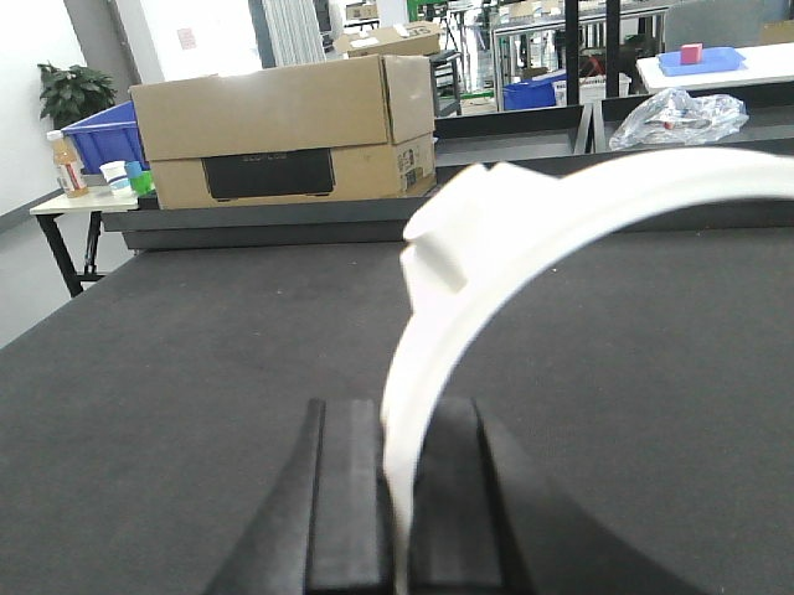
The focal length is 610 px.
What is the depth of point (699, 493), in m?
0.478
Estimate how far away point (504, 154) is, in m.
1.616
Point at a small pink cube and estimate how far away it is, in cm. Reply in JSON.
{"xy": [690, 50], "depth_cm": 204.7}
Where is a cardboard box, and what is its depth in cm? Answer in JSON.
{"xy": [340, 129], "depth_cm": 98.6}
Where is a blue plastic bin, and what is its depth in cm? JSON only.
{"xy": [106, 136], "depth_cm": 178.2}
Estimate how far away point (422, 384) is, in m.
0.093
